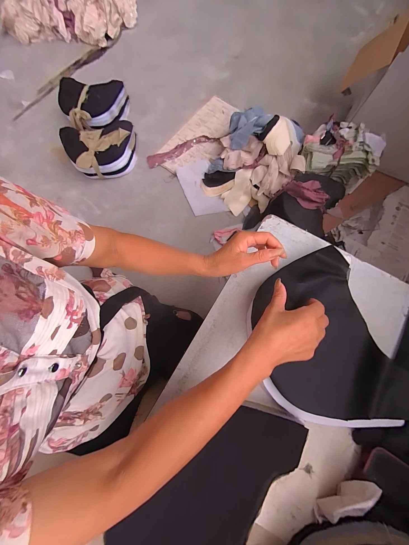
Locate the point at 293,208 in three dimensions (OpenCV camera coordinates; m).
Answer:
(0.371, -0.270, 0.881)

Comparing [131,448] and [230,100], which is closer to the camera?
[131,448]

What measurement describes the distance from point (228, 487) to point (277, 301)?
0.875 ft

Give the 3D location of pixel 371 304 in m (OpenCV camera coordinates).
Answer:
(0.319, 0.062, 0.401)

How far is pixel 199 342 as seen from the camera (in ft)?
1.26

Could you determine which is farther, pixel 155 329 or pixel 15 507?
pixel 155 329

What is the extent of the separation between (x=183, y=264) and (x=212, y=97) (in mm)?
1167

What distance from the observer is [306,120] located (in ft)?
3.96

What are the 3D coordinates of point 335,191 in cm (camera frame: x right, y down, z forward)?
(47.3, -29.4, 75.9)

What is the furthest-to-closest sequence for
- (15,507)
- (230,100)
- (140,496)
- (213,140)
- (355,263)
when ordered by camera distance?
1. (230,100)
2. (213,140)
3. (355,263)
4. (140,496)
5. (15,507)

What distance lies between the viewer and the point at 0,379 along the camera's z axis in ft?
0.60

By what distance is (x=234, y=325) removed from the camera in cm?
39.5

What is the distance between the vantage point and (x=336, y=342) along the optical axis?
357 millimetres

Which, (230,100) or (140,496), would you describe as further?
(230,100)

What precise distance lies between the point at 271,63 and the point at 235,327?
5.014ft

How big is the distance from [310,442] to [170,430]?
26.3 cm

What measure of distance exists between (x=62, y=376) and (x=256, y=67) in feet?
5.34

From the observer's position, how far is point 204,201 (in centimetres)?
95.1

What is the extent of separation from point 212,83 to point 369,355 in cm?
140.9

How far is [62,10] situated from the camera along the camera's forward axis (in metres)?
1.09

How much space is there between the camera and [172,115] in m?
1.08

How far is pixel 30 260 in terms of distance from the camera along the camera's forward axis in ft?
0.72

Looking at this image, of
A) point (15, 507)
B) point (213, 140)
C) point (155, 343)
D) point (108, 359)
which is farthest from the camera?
point (213, 140)
